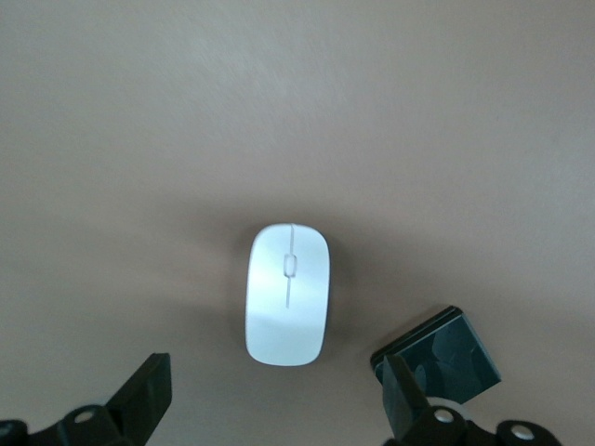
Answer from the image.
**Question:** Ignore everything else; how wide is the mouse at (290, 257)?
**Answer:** about 6.0 centimeters

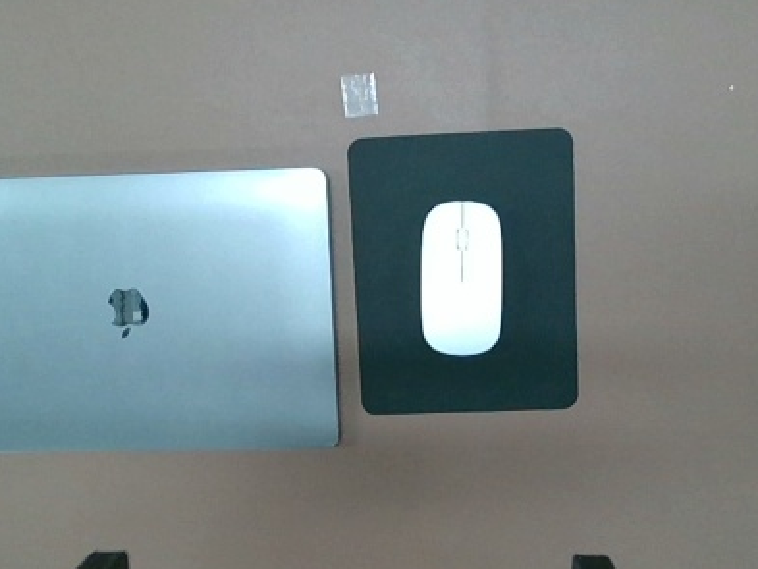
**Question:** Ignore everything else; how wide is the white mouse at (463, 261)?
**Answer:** about 6.0 centimeters

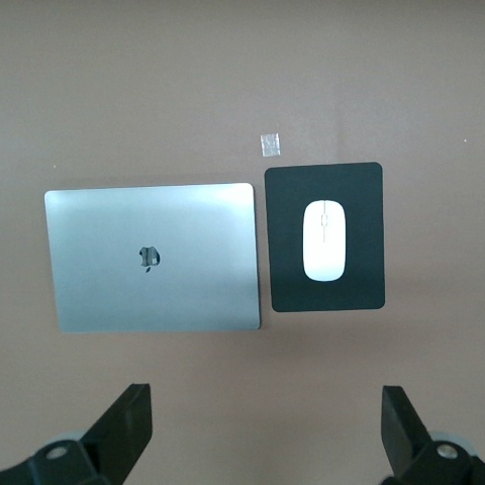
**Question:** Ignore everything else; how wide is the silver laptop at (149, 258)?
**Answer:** about 21.0 centimeters

